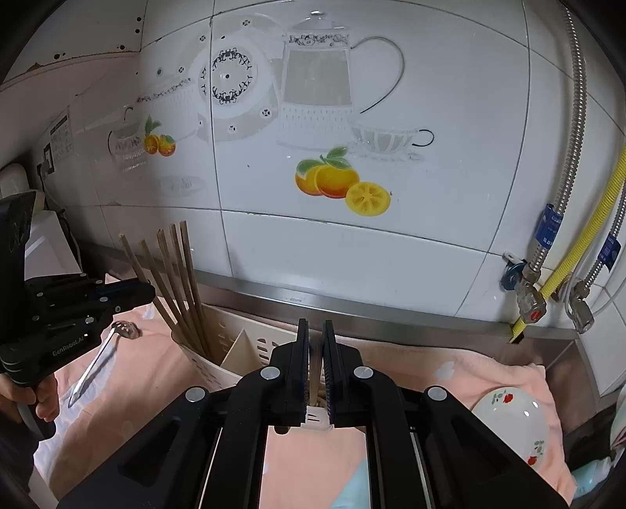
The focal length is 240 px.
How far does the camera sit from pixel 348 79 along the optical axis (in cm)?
16.6

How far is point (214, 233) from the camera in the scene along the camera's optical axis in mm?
308

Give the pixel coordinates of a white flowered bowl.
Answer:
[513,423]

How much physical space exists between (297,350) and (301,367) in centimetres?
1.1

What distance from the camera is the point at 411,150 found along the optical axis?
0.192 metres

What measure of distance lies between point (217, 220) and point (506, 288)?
393 mm

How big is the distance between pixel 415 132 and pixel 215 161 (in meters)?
0.216

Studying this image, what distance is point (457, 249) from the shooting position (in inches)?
9.38

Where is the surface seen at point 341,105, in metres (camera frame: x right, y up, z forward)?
(0.027, 0.146, 0.183)

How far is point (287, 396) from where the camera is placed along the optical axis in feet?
0.227

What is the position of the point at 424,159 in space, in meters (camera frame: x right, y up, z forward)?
(0.106, 0.101, 0.194)

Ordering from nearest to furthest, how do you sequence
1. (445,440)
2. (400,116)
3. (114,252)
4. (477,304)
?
(445,440) < (400,116) < (477,304) < (114,252)

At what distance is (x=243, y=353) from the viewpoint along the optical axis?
27.3cm

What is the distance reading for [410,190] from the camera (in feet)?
0.709

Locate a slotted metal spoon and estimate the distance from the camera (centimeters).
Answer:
(127, 329), 34.3 centimeters

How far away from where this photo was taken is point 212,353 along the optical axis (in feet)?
0.941

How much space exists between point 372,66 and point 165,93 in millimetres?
238

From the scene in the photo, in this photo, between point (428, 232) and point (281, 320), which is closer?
point (428, 232)

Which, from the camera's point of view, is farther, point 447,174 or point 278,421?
point 447,174
